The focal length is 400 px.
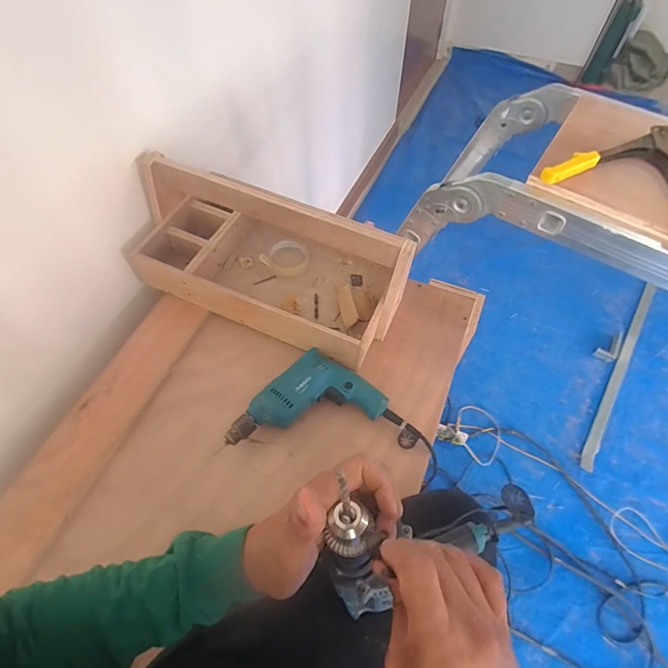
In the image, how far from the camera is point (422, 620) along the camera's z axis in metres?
0.232

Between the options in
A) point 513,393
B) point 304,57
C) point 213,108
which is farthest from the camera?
point 513,393

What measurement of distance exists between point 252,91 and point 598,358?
57.55 inches

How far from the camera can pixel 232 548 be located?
0.351 m

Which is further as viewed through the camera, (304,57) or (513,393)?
(513,393)

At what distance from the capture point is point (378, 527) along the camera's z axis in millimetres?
315

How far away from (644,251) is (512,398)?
36.91 inches

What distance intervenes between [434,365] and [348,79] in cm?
113.8

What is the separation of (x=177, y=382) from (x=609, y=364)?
151.2cm

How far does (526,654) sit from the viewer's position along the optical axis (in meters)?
1.096

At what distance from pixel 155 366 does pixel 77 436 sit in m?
0.163

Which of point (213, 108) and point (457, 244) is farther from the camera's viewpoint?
point (457, 244)

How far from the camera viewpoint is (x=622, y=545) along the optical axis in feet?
3.940

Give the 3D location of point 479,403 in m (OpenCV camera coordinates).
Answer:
(0.516, 0.247, 1.423)

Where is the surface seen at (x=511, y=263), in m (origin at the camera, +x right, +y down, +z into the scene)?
(0.755, -0.299, 1.706)

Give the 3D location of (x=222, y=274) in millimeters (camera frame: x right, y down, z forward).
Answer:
(-227, -121, 816)

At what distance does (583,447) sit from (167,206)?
1.427m

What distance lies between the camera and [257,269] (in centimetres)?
82.6

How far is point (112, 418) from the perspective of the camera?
67.8cm

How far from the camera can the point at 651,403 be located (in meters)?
1.410

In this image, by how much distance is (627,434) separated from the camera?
1353 millimetres

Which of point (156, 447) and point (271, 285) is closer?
point (156, 447)

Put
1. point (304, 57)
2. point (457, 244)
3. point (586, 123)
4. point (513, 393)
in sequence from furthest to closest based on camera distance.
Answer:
point (457, 244), point (513, 393), point (304, 57), point (586, 123)
